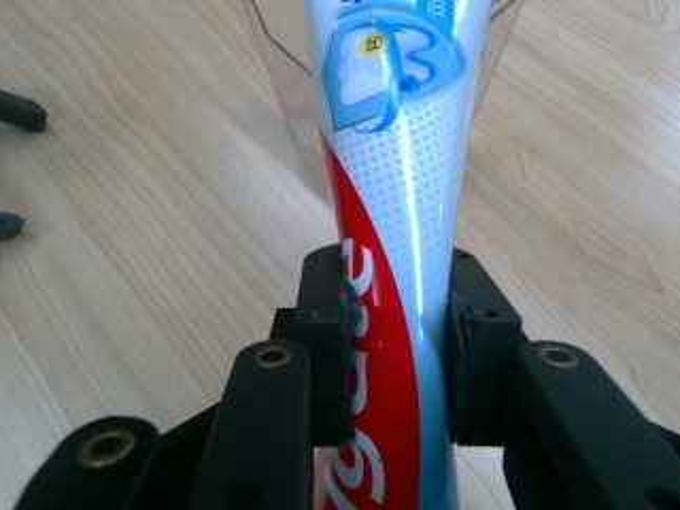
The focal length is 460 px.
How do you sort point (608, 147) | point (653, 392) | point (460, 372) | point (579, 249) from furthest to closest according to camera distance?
point (608, 147)
point (579, 249)
point (653, 392)
point (460, 372)

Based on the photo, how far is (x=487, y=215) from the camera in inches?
11.09

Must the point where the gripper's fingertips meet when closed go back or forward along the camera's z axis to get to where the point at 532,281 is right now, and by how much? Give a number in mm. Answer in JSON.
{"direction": "forward", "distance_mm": 152}

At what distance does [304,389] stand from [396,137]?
0.05 meters

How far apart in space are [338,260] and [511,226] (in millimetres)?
210

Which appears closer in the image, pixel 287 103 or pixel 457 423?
pixel 457 423

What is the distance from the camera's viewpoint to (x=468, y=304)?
0.08 meters

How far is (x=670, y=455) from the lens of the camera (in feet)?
0.17

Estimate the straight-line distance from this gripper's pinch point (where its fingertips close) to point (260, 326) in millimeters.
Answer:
167

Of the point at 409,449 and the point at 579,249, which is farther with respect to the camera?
the point at 579,249

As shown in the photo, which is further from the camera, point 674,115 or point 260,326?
point 674,115

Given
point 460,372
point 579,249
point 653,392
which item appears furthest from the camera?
point 579,249

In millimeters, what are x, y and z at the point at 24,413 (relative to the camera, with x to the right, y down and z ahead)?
(-176, 88, 258)

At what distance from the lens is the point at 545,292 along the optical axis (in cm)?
26.2

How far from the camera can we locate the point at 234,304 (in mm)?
272

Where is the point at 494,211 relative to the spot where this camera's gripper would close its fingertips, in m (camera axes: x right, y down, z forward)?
(0.085, -0.033, 0.170)

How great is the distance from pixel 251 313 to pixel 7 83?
0.891 feet

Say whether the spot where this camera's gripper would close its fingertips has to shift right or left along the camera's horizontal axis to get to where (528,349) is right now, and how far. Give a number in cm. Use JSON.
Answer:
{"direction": "right", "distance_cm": 1.9}

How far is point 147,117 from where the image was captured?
328 millimetres

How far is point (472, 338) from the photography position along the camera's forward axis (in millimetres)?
75

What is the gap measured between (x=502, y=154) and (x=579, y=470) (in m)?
0.27

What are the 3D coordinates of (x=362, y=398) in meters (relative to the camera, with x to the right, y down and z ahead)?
(0.004, 0.026, 0.083)

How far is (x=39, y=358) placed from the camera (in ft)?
0.88

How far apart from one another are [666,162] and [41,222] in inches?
15.91

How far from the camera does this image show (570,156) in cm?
29.4

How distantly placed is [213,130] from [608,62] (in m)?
0.28

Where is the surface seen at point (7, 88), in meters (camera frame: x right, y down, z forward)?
(-0.251, -0.126, 0.349)
